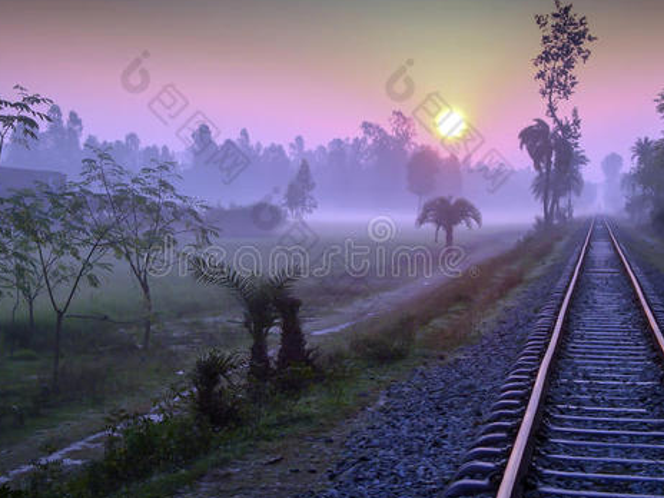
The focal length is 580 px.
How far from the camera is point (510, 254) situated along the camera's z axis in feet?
126

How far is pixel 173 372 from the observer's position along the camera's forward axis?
1648 cm

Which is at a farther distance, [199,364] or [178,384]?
[178,384]

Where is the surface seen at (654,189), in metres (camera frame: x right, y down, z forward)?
(30.05, -5.54, 55.33)

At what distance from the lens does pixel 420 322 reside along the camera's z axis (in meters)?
17.0

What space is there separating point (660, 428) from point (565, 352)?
3657 mm

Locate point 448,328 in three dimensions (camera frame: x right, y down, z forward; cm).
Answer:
(306, 209, 1543)

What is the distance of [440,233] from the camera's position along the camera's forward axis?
71.5 m

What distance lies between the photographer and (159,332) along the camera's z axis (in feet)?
70.9

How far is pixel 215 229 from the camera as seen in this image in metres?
21.4

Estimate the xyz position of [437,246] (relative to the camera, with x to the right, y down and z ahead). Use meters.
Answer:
(9.35, -0.19, 52.23)

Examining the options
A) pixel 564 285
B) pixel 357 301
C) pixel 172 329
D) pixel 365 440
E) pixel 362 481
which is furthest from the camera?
pixel 357 301

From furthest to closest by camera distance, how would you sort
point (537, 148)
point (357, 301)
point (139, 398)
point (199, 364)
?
point (537, 148) → point (357, 301) → point (139, 398) → point (199, 364)

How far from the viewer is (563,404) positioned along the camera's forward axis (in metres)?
7.43

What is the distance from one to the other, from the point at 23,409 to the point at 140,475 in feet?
25.0

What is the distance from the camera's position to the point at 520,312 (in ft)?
51.5

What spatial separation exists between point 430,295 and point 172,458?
19.5 metres

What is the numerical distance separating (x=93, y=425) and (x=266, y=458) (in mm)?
7278

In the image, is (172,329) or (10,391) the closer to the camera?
(10,391)

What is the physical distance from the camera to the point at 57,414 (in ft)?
43.7

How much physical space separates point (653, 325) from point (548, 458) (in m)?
6.96

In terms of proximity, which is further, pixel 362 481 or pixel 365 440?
pixel 365 440

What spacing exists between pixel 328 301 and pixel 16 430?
1722cm
